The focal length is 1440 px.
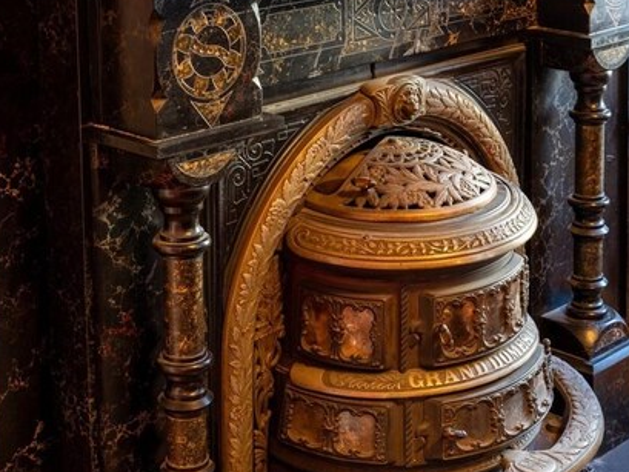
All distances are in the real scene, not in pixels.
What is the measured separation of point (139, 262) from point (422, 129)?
0.68m

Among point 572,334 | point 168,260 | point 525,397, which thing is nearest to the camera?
point 168,260

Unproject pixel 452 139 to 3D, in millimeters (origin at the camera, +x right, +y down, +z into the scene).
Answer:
(269, -188, 2786)

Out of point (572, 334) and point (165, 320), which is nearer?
point (165, 320)

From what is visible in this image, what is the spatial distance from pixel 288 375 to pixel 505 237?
450mm

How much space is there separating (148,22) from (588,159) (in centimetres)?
126

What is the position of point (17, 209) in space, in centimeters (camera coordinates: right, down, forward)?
(-47, -4, 228)

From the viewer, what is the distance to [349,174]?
2581 millimetres

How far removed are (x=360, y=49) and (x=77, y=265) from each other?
0.66 meters

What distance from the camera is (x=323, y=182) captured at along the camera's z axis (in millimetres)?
2592

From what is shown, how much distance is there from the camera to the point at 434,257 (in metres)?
2.41

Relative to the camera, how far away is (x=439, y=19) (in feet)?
8.88

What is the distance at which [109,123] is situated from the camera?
2.15 metres

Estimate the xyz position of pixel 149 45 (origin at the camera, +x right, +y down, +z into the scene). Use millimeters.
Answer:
(-233, -270, 2045)

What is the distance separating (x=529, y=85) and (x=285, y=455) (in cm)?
97

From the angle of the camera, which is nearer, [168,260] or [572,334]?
[168,260]

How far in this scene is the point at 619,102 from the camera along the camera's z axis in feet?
11.2

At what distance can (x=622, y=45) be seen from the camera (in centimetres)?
291

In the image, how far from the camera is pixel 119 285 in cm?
231

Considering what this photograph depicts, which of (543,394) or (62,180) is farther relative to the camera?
(543,394)

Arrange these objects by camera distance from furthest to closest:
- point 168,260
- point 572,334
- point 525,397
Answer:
point 572,334 → point 525,397 → point 168,260

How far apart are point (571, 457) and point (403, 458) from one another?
13.6 inches

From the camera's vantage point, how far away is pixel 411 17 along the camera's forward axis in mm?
2646
